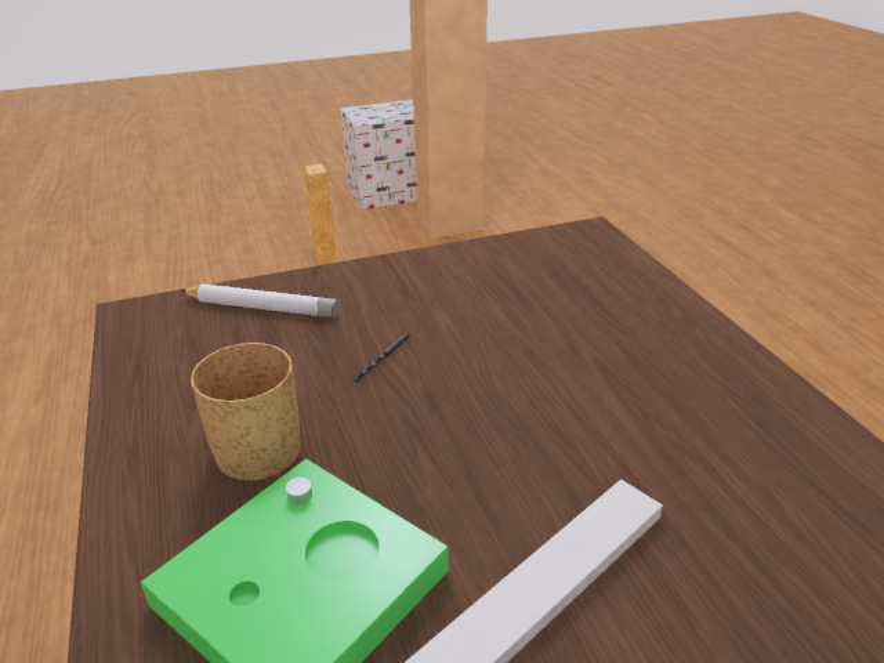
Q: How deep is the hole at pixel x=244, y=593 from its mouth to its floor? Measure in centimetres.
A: 0.5
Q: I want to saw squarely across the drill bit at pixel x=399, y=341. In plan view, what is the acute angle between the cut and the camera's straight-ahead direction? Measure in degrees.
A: 59
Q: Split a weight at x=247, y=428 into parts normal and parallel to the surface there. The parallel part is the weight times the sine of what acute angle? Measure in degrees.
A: 89
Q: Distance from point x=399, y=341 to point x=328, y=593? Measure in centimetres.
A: 24.7
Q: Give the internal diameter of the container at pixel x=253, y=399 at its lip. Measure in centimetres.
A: 5.7
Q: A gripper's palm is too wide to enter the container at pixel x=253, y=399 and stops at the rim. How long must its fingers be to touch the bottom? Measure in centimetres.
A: 6.3
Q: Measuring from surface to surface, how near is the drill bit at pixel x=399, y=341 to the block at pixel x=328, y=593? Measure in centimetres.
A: 10.2
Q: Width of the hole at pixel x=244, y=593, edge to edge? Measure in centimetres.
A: 1.5
